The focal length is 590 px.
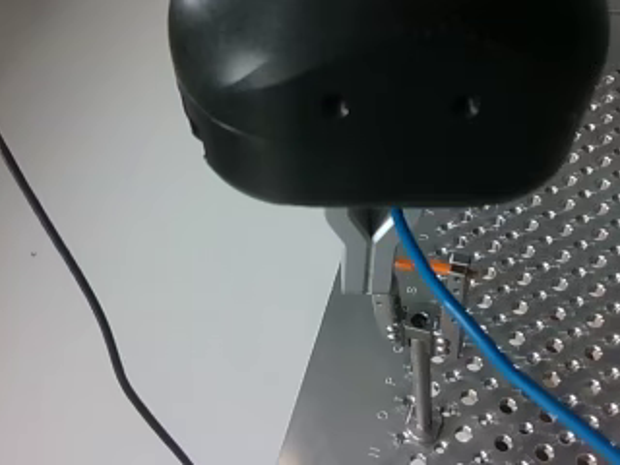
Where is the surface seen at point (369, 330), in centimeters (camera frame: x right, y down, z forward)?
(3.5, 5.9, 35.0)

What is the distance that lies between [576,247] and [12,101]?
0.51m

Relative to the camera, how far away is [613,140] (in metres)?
0.40

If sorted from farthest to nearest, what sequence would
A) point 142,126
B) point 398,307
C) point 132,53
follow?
point 132,53 → point 142,126 → point 398,307

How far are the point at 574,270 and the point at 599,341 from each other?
0.156ft

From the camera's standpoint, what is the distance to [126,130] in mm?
510

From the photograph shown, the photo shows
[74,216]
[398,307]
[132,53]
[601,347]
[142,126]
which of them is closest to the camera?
[398,307]

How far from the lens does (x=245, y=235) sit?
414mm

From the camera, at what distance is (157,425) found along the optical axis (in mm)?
324

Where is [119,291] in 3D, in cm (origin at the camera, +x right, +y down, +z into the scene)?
(-13.1, 4.1, 40.8)

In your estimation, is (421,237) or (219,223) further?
(219,223)

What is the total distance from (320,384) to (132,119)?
1.001 ft

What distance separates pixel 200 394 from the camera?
0.35 meters

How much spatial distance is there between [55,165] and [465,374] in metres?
0.37

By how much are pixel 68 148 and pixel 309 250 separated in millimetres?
249

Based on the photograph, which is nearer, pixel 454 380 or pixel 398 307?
pixel 398 307

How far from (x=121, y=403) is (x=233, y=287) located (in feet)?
0.33

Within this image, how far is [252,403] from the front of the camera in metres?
0.34

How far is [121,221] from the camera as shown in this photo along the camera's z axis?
0.45m

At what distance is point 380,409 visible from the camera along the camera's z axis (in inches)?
12.66

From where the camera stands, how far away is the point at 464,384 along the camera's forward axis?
0.32 m

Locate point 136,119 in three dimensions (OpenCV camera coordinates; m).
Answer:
(-0.150, -0.098, 0.517)

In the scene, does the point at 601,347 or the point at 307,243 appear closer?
the point at 601,347
